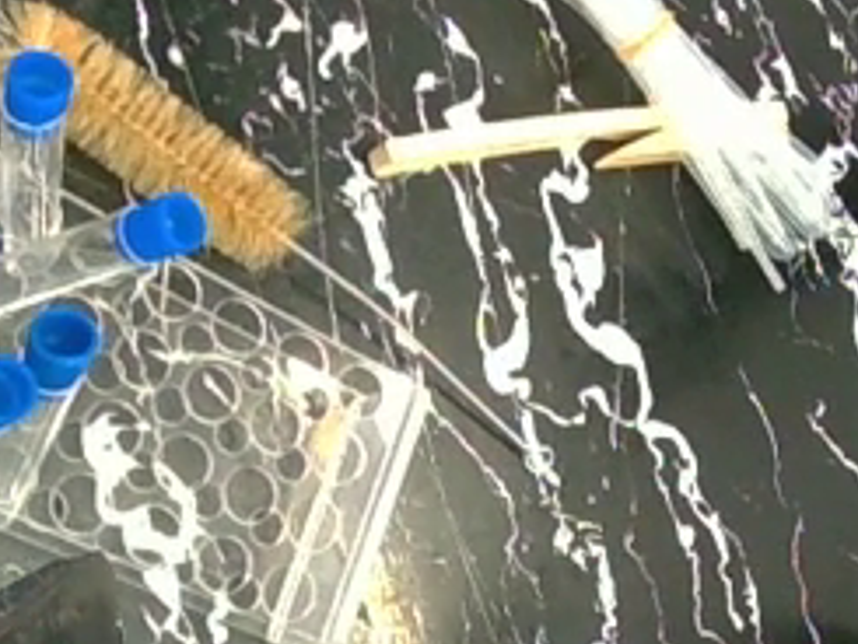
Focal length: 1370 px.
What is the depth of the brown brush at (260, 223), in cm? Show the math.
Actual size ≈ 2.5 cm
Endpoints: (234, 261), (287, 187)
Apparent size = √((287 - 234)² + (261 - 187)²) = 91 px
Depth = focal length × actual size / apparent size = 1370 × 2.5 / 91 = 37.6 cm
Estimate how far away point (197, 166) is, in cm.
35.8
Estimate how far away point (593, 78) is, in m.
0.469
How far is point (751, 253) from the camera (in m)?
0.507
